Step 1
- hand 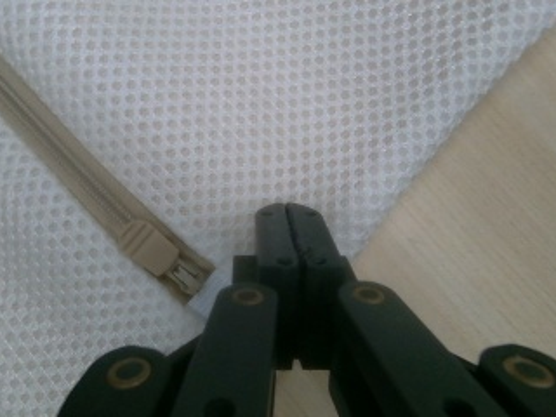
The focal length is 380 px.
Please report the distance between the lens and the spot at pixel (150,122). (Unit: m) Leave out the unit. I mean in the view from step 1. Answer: 0.116
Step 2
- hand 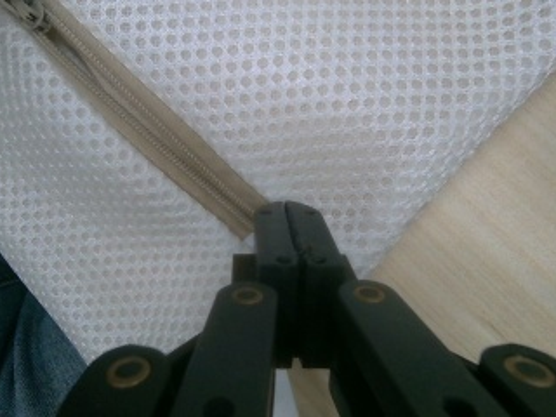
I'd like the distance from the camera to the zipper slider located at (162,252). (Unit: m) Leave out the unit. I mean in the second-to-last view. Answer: 0.097
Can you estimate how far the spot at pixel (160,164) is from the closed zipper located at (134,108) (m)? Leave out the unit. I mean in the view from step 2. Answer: 0.018
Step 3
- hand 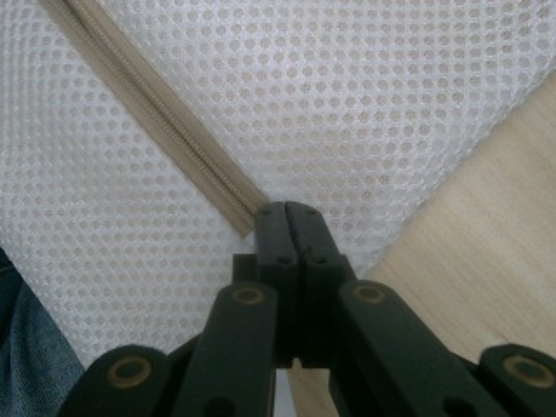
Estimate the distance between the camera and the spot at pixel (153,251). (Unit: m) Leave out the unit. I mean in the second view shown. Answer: 0.100
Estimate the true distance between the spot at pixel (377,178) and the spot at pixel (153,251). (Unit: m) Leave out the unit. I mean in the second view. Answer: 0.063
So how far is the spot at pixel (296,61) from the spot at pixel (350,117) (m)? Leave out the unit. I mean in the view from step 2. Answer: 0.020
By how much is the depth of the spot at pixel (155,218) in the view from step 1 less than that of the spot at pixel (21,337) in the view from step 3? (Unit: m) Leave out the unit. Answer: 0.079
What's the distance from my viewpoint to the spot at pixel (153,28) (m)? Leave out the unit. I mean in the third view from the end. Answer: 0.119
